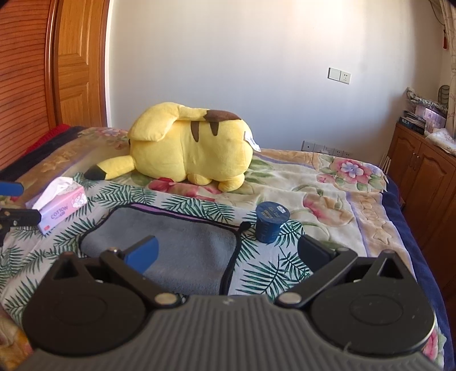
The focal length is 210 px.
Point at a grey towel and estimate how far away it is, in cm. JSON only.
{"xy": [193, 263], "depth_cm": 33.8}
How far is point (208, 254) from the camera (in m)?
0.36
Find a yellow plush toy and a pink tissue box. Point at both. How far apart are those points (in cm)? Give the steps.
Yellow plush toy: at (176, 142), depth: about 56.9 cm
Pink tissue box: at (67, 202), depth: about 38.0 cm
Gap in the image plane: about 27.6 cm
Depth gap = 56.9 - 38.0 = 18.9 cm
Straight-line distance = sqrt(gap in the image plane^2 + depth gap^2) = sqrt(27.6^2 + 18.9^2) = 33.5 cm
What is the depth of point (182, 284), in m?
0.29
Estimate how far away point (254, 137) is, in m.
1.56
